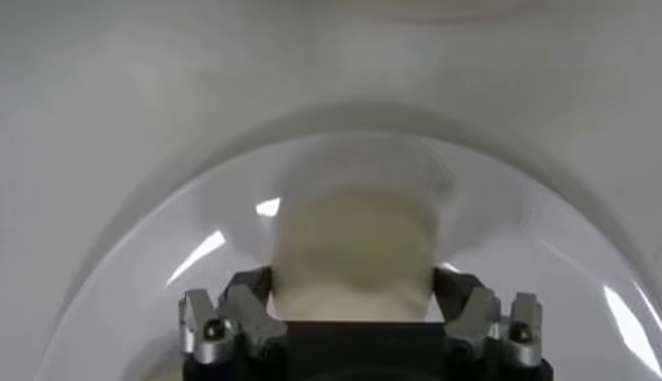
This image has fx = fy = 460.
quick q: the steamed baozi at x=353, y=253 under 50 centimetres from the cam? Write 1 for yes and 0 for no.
1

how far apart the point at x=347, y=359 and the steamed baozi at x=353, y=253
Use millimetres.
82

